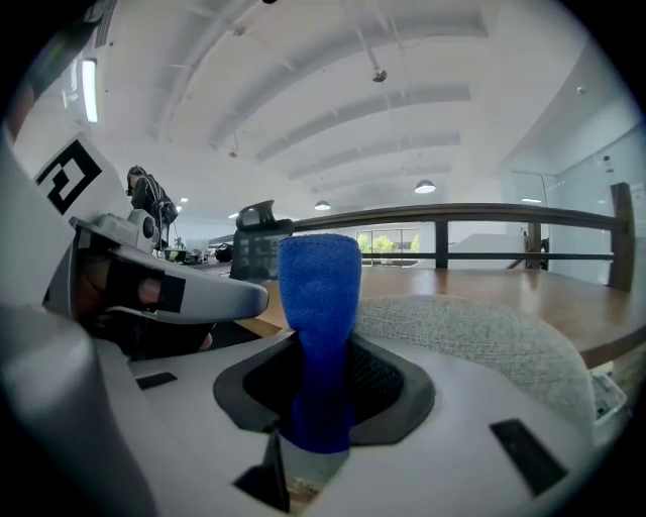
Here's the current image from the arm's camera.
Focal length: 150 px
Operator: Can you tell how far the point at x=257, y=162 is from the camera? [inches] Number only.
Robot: 150.4
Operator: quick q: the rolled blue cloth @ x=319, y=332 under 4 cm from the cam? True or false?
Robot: false
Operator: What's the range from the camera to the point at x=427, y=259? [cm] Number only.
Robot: 62.0
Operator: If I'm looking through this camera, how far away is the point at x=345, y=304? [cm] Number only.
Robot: 9.1
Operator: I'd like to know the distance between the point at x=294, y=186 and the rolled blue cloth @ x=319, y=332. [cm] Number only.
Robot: 577.4
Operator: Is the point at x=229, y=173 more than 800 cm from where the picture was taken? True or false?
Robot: false
